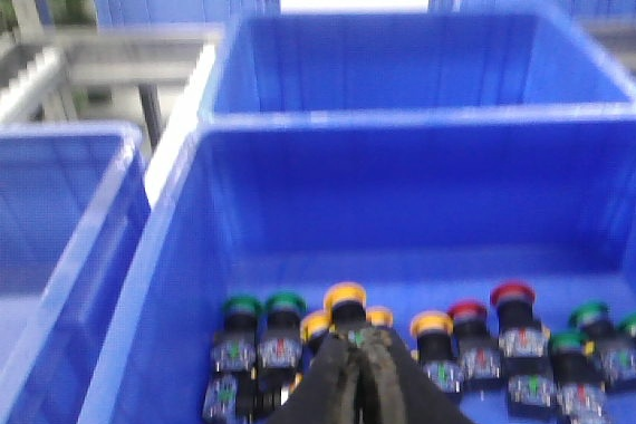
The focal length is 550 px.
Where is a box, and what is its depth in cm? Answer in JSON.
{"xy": [519, 55], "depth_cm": 77.8}
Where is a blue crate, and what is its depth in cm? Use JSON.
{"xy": [73, 198], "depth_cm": 51.6}
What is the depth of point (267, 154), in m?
0.496
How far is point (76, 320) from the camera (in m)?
0.338
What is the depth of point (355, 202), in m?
0.538
